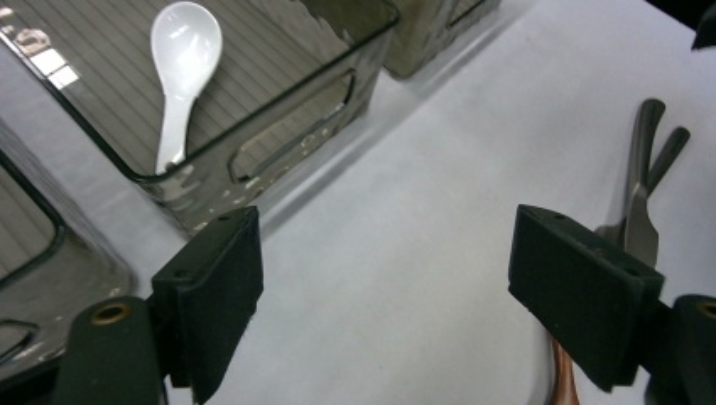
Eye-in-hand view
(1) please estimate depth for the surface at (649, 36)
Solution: Approx. 0.352m.
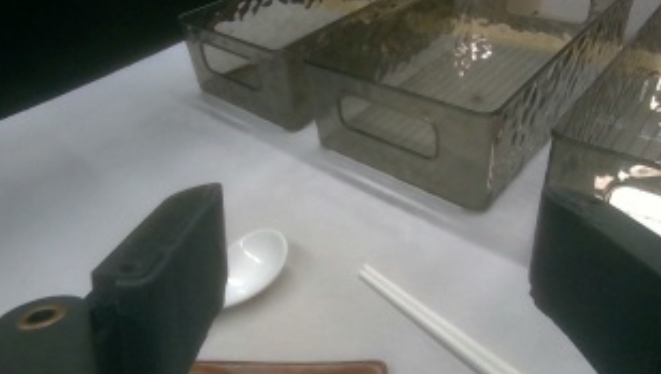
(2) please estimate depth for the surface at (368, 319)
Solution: Approx. 0.255m.
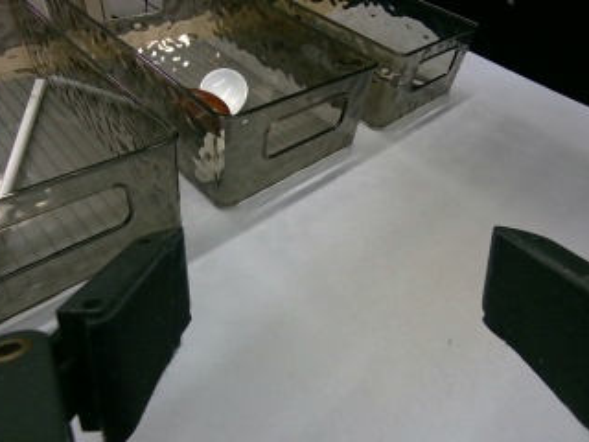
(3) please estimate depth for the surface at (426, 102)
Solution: Approx. 0.427m.
